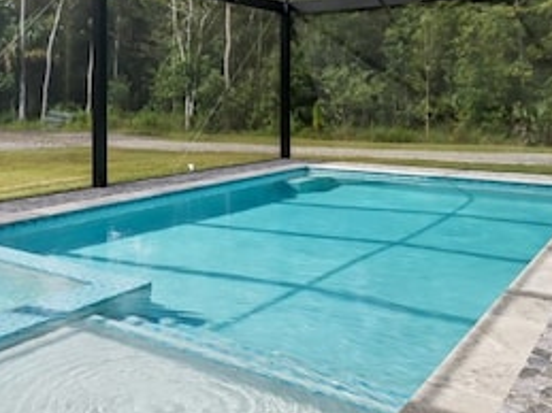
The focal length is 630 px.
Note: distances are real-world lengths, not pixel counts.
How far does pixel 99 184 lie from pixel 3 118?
231cm

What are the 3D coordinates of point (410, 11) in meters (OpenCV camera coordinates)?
(2.65, -4.06, 13.54)

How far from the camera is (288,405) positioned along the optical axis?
130 inches

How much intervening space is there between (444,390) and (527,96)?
11.7m

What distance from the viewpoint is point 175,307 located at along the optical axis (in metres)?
4.61

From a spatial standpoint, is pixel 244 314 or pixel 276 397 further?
pixel 244 314

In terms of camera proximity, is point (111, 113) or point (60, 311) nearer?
point (60, 311)

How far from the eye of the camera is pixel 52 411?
2.92 meters

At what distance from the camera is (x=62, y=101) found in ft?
32.5

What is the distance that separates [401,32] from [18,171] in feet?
27.9

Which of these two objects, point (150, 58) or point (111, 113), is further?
point (150, 58)

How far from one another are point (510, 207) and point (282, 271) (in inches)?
189

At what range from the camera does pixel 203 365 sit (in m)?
3.60

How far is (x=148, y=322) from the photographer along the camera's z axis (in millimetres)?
4174

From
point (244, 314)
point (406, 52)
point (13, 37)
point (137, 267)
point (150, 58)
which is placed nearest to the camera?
point (244, 314)

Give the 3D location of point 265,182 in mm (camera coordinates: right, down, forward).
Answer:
(-230, -415, 10305)

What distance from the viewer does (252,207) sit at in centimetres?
880

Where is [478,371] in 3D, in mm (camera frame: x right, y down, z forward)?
(847, 710, 3251)

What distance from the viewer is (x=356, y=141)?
14.7 m

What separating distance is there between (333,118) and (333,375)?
37.0ft

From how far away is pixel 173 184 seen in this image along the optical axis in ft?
29.3

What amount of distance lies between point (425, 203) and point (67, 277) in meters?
6.11

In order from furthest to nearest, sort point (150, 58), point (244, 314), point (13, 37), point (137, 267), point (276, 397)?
point (150, 58), point (13, 37), point (137, 267), point (244, 314), point (276, 397)
